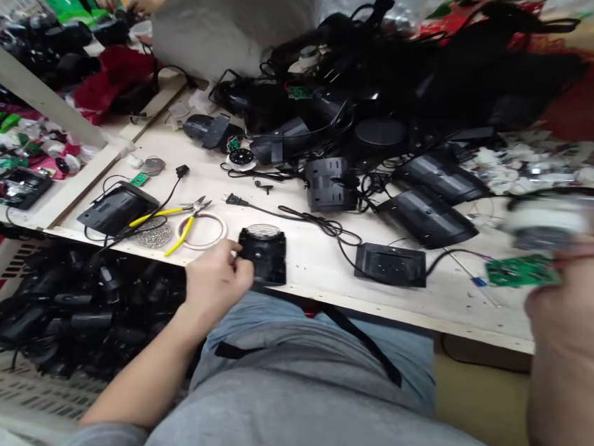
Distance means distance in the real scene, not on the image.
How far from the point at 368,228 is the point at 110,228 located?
1.431 ft

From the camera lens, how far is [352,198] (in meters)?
0.36

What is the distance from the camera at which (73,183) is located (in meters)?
0.37

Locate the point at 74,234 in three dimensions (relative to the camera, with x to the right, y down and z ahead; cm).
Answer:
(-43.8, 3.3, 34.4)

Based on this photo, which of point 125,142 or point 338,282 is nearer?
point 338,282

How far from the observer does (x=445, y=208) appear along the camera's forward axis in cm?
36.2

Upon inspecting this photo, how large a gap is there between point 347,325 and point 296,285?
19.9 centimetres

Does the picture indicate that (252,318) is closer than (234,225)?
No

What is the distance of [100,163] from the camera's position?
0.39m

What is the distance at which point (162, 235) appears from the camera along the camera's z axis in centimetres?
35.3

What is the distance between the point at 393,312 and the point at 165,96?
2.549 ft

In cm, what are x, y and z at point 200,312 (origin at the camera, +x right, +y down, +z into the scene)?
(-11.4, 13.9, 24.6)

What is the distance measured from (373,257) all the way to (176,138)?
521mm

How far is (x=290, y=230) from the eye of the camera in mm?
399

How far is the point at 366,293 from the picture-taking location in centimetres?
36.8

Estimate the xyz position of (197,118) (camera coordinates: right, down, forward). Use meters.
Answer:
(-0.202, -0.284, 0.398)

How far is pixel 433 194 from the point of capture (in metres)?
0.37

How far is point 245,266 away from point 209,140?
30.4 cm

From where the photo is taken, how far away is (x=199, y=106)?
1.616 feet

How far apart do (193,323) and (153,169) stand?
39.1 centimetres

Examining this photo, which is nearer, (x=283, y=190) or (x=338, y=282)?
(x=338, y=282)
